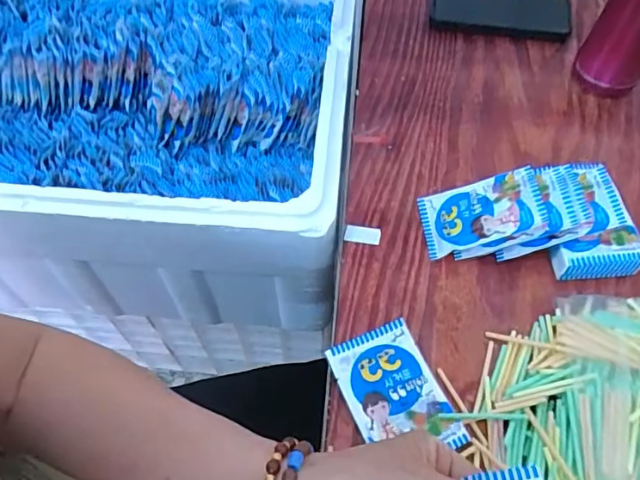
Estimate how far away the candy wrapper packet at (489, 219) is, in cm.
45.1
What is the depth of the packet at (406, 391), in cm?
38.5
